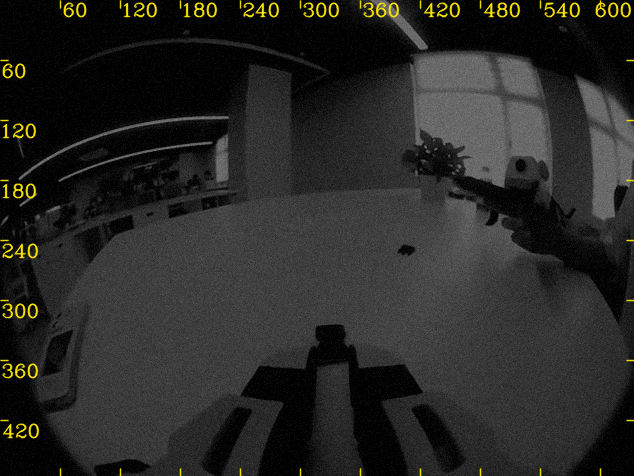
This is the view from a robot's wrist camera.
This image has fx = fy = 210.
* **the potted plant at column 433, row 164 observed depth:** 830 mm
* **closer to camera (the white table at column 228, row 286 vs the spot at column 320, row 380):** the spot at column 320, row 380
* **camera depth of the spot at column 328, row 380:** 86 mm
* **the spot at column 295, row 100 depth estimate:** 3053 mm
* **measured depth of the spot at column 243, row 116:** 2143 mm
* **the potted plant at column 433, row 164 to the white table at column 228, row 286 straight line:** 981 mm
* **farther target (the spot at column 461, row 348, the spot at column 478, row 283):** the spot at column 478, row 283
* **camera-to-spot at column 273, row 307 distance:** 155 mm
